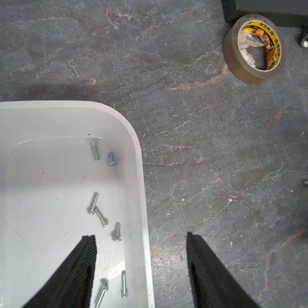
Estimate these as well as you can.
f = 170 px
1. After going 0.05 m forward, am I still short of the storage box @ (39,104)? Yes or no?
Yes
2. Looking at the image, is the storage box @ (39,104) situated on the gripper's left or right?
Left
